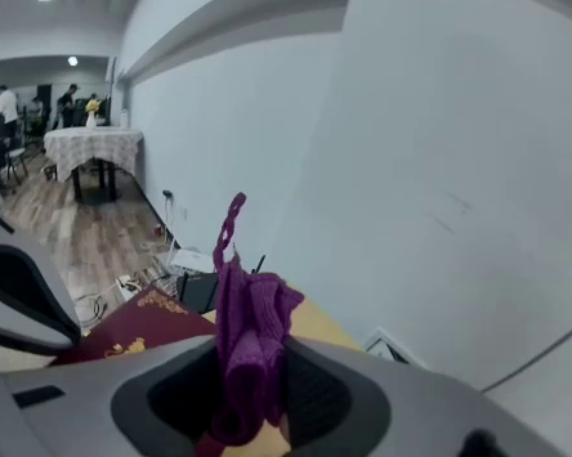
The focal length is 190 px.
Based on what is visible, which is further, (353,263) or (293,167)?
(293,167)

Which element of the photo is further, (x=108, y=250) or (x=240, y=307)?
(x=108, y=250)

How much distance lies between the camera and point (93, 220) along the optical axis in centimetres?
124.4

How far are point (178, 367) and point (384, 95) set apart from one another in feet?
1.499

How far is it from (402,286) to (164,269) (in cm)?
84.7

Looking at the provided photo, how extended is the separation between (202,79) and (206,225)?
791mm

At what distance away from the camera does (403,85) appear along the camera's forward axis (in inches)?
11.50

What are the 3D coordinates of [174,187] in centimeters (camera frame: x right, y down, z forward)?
(-75.3, -29.5, 118.8)

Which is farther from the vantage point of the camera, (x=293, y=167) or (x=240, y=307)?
(x=293, y=167)

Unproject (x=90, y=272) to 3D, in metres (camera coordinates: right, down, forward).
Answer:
(-1.228, 0.269, 0.850)

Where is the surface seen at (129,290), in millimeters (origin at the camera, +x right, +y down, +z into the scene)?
(-786, 313, 766)

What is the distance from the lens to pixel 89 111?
1.452 m

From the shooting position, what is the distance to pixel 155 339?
0.445 ft

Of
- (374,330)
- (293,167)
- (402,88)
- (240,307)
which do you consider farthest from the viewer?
(293,167)

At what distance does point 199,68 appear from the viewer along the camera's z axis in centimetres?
83.6

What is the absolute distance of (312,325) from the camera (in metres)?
0.284

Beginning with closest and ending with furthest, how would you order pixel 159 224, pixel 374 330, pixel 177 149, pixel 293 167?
pixel 374 330 → pixel 293 167 → pixel 177 149 → pixel 159 224

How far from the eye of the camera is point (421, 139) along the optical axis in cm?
29.8

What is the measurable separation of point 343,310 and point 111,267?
1.383 m

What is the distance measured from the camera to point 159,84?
1201 mm

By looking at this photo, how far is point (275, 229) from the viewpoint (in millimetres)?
650

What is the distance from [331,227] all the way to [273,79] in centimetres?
52.3

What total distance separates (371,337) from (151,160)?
1950 mm
